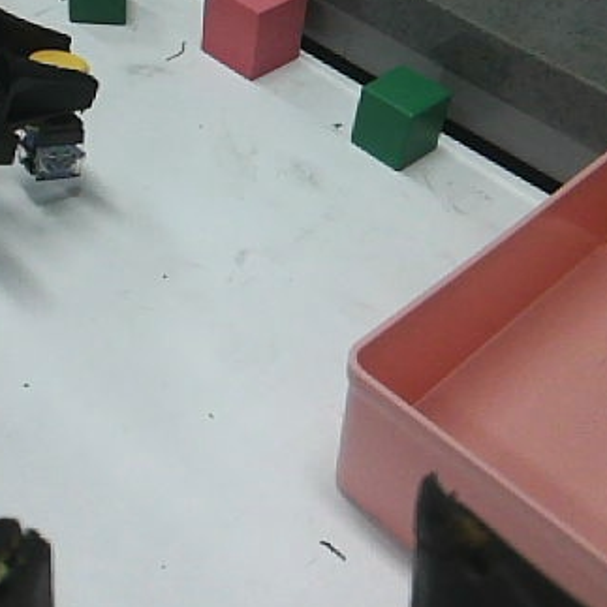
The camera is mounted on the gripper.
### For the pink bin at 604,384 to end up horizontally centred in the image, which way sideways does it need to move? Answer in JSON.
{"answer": "left"}

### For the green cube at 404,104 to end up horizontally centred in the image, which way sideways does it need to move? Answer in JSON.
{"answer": "left"}

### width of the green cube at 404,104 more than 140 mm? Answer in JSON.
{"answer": false}

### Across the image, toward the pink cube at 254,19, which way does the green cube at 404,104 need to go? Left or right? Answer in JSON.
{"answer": "left"}

